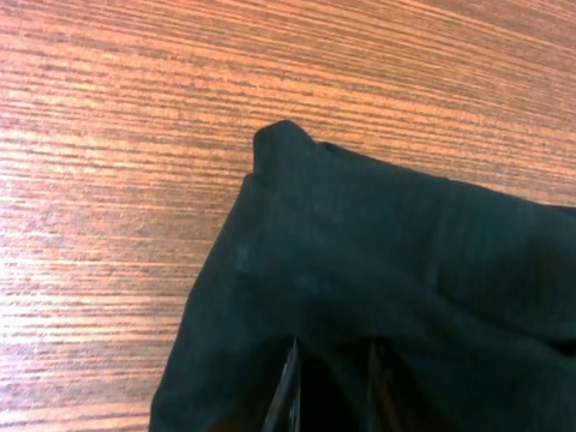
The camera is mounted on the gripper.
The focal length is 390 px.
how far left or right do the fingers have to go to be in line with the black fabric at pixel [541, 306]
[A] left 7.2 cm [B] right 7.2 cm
B
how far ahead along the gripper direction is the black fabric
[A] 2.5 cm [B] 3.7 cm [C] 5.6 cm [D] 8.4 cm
B
